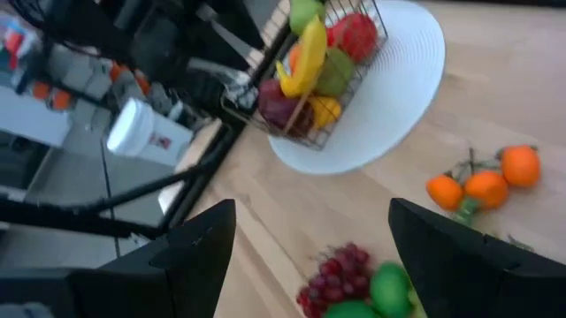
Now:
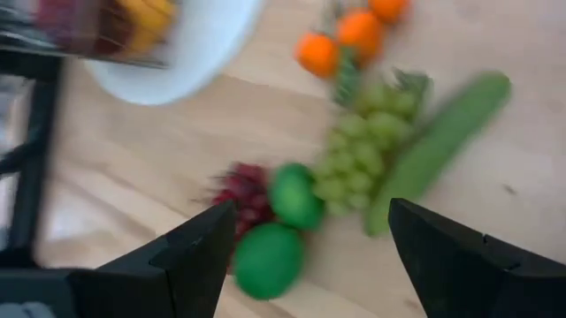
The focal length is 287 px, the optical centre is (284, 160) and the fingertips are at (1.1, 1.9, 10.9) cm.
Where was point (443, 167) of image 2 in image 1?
out of view
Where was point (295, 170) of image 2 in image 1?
[397, 271]
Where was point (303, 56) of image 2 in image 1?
[433, 190]
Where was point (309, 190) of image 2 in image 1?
[406, 293]
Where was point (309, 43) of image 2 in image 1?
[441, 184]
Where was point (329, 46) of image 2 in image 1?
[457, 191]
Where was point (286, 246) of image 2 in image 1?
out of view
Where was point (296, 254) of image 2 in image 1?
out of view
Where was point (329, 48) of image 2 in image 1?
[457, 192]
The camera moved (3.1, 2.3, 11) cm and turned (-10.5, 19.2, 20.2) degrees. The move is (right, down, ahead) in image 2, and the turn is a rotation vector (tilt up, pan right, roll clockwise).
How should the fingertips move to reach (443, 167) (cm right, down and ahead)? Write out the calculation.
In image 1: out of view, so can't triangulate
Estimated depth ≈ 22.5 cm
Right of the camera = (x - centre x) · depth / focal length = (443 - 284) · 22.5 / 287 = 12.5 cm
Down from the camera = (y - centre y) · depth / focal length = (167 - 160) · 22.5 / 287 = 0.5 cm
Offset = (right, down, depth) - fingertips = (12.5, 0.5, 22.5) - (1.1, 1.9, 10.9) = (11.4, -1.4, 11.6) cm
Would the fingertips close on that exact spot? no
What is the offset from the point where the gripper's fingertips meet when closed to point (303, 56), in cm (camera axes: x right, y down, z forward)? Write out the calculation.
In image 1: (433, 190)
Lens distortion: small
Without the rotation = (433, 190) rotated by (10.5, -19.2, -20.2) degrees = (320, 105)
Parallax in y = 105 - 56 = 49 px
Pixels from centre = 105 - 160 = -55 px
Depth = (focal length · move down - pixels from centre · move ahead) / parallax = (287 · 2.3 - (-55) · 11) / 49 = (660.1 - (-605)) / 49 = 1265.1 / 49 = 25.8 cm
Right of the camera = (x - centre x) · depth / focal length = (303 - 284) · 25.8 / 287 = 1.7 cm
Down from the camera = (y - centre y) · depth / focal length = (56 - 160) · 25.8 / 287 = -9.3 cm
Offset = (right, down, depth) - fingertips = (1.7, -9.3, 25.8) - (1.1, 1.9, 10.9) = (0.6, -11.2, 14.9) cm
Would the fingertips close on that exact spot? no
